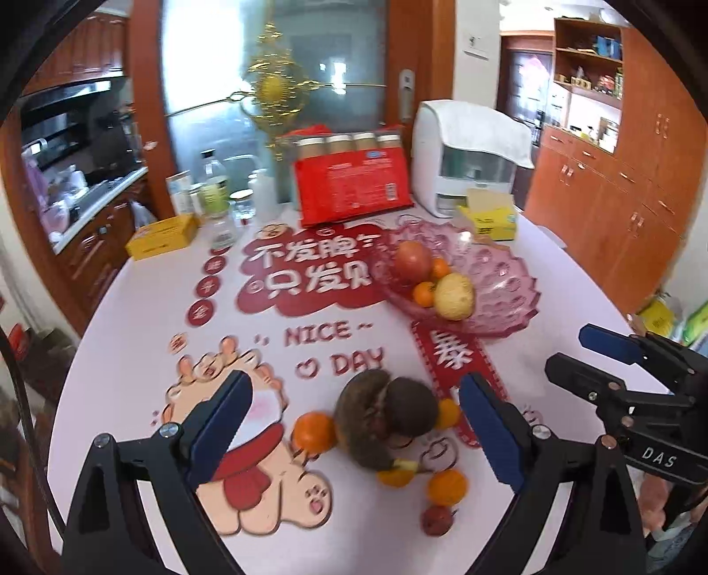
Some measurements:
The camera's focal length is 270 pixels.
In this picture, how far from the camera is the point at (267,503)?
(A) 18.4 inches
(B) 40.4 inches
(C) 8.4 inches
(C)
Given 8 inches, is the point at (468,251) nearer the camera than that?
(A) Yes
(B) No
(B)
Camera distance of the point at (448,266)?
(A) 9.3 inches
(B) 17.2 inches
(B)
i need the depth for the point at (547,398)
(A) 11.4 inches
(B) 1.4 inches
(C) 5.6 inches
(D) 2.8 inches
(A)
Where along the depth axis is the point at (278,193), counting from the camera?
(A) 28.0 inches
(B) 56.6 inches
(A)
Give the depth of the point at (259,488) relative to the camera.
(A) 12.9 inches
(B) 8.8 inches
(B)
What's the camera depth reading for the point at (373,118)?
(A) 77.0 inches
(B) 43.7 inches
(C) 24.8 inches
(C)
